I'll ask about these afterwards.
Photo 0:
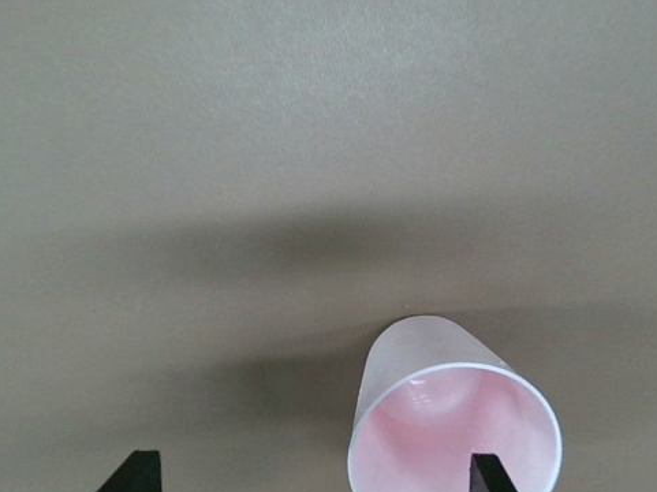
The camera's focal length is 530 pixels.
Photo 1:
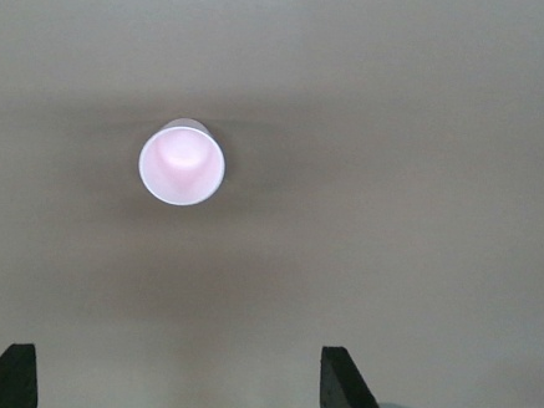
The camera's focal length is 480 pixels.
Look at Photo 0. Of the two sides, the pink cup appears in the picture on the right.
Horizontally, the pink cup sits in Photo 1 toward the left.
